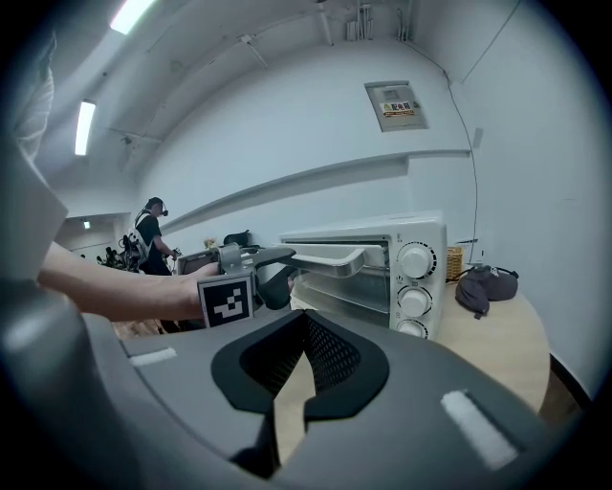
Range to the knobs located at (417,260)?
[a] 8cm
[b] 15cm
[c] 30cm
b
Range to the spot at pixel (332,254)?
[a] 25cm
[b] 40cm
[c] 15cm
a
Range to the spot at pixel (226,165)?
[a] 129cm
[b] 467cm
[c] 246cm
a
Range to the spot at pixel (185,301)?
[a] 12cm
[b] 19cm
a
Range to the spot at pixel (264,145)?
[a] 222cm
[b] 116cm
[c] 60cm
b
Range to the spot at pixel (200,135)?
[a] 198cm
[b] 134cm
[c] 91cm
b
